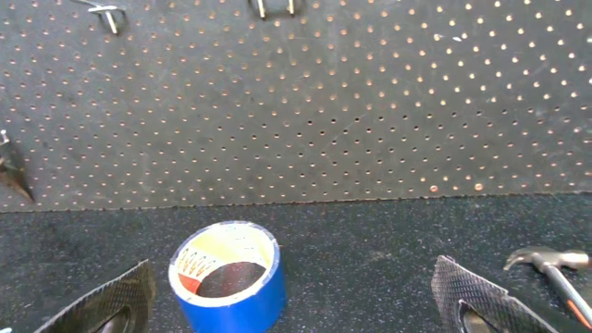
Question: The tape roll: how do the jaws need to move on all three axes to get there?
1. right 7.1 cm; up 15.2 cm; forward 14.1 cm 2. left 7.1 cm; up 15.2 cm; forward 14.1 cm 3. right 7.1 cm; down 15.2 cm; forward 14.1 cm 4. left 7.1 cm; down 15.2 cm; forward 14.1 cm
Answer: 4

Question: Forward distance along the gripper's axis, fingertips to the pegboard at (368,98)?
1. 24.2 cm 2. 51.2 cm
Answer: 1

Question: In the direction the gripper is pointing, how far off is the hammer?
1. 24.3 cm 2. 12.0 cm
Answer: 2

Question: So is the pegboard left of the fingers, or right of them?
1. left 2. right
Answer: 2

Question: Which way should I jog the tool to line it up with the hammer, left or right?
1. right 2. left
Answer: 1

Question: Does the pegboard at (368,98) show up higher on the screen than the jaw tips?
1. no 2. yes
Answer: 2

